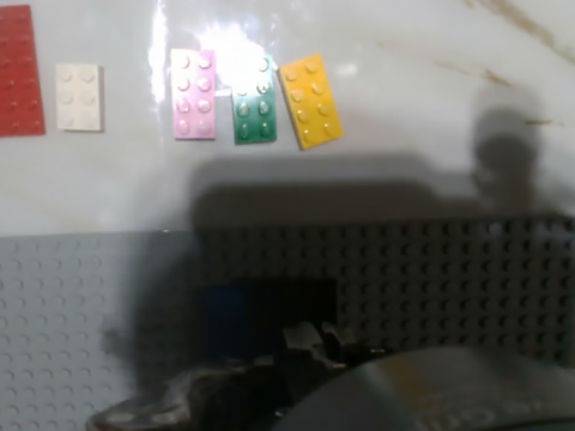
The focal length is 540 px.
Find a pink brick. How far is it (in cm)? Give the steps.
Position in the image: (193, 64)
Opposite edges: (193, 50), (193, 139)
Span in the image = 139 - 50 = 89 px
Actual span ≈ 3.3 cm
Distance = focal length · actual span / span in the image = 540 · 3.3 / 89 = 20.0 cm
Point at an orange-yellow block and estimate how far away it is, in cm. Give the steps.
Position in the image: (318, 129)
Opposite edges: (298, 60), (322, 143)
Span in the image = √((322 - 298)² + (143 - 60)²) = 86 px
Actual span ≈ 3.2 cm
Distance = focal length · actual span / span in the image = 540 · 3.2 / 86 = 20.1 cm
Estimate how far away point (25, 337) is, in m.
0.225
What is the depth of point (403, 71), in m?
0.208
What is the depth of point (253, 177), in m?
0.215
